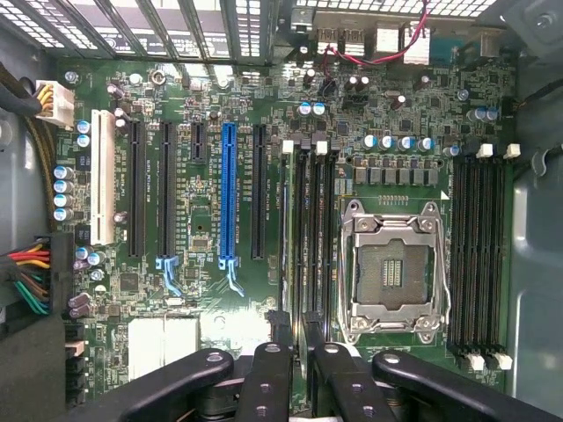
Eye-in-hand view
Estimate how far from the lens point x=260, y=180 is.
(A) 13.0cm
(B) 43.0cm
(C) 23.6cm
C
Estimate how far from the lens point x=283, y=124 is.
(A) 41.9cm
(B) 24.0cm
B
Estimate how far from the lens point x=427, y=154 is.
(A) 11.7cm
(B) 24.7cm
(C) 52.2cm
B
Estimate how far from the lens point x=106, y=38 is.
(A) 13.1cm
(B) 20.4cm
B
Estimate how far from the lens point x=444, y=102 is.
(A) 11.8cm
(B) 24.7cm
B
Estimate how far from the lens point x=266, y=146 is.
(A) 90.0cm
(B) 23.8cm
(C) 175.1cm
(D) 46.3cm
B
